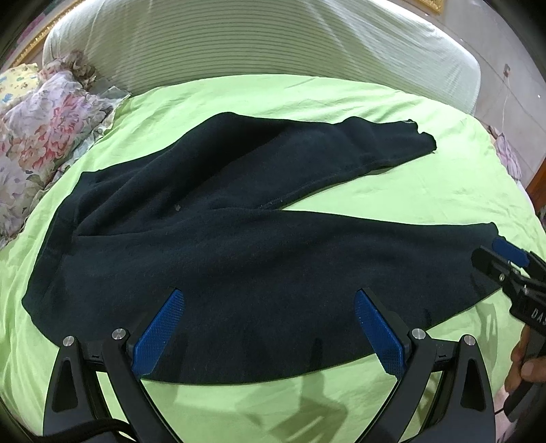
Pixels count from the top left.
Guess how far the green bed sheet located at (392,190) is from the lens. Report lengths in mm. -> The depth is 250 mm.
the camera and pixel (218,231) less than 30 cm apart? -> yes
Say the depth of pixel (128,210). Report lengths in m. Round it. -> 0.21 m from the camera.
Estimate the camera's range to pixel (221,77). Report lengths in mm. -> It's about 375 mm away.
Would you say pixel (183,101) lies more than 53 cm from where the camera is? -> no
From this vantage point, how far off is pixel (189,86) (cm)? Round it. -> Depth: 36 cm.
